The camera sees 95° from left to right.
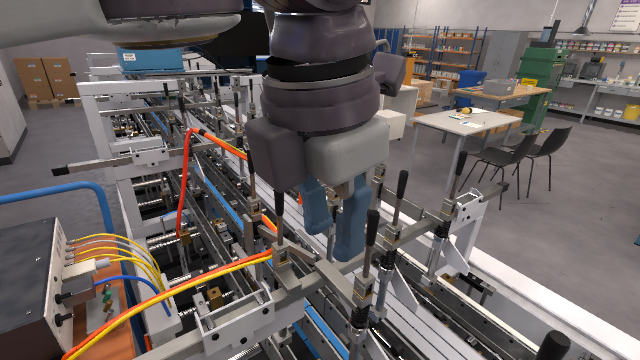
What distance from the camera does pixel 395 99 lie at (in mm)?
6019

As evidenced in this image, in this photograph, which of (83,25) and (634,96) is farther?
(634,96)

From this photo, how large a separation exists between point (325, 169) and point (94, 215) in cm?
334.8

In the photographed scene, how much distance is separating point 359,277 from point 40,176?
4344 millimetres

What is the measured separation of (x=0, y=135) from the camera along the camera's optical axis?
3.49m

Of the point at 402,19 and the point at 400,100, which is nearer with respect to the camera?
the point at 400,100

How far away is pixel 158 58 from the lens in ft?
5.57

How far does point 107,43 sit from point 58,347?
8730 millimetres

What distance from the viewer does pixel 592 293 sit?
83.93 inches

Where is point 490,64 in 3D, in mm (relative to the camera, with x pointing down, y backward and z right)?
(-3096, -7954, 4570)

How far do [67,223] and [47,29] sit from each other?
336.1cm

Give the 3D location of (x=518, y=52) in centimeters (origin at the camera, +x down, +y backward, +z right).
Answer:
(-324.2, -754.5, 504.7)

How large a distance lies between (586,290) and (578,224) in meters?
1.06

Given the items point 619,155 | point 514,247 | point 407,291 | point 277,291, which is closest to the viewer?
point 277,291

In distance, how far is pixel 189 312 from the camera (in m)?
0.95

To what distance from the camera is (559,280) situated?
223.5 centimetres

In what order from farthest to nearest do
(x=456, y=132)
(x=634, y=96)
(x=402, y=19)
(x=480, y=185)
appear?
(x=402, y=19)
(x=634, y=96)
(x=480, y=185)
(x=456, y=132)

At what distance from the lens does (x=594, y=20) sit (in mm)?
6518

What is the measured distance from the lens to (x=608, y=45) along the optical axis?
20.672ft

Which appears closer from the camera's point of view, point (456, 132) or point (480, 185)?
point (456, 132)

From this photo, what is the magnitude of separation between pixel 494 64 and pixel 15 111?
990.2 centimetres

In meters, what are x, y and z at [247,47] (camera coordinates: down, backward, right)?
(-3.561, -7.975, -1.949)

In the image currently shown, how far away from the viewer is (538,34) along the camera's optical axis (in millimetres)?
7331
